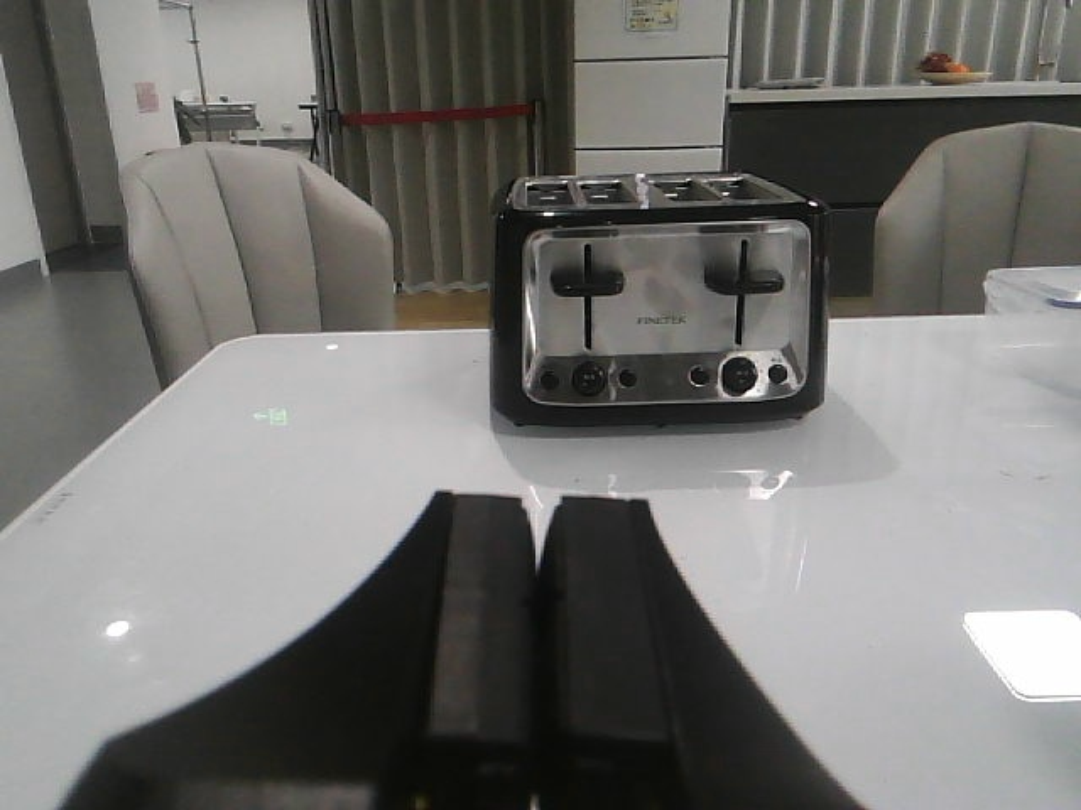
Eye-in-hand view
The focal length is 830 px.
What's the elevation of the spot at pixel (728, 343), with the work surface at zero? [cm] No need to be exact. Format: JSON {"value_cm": 7}
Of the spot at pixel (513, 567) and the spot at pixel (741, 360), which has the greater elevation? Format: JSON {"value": "spot at pixel (513, 567)"}
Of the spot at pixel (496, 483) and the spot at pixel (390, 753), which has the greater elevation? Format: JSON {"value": "spot at pixel (390, 753)"}
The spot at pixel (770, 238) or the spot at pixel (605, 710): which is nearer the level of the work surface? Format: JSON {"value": "spot at pixel (770, 238)"}
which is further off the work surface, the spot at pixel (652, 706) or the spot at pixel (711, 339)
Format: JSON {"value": "spot at pixel (652, 706)"}
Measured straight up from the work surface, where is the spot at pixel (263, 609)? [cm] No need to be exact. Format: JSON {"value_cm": 0}
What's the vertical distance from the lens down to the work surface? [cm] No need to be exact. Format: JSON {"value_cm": 26}
